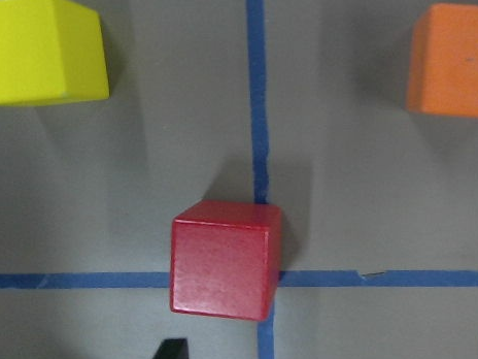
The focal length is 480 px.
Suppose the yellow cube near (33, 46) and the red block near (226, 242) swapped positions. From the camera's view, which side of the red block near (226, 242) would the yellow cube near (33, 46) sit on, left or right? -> right
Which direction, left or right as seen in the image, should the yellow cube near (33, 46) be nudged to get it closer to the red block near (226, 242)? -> right
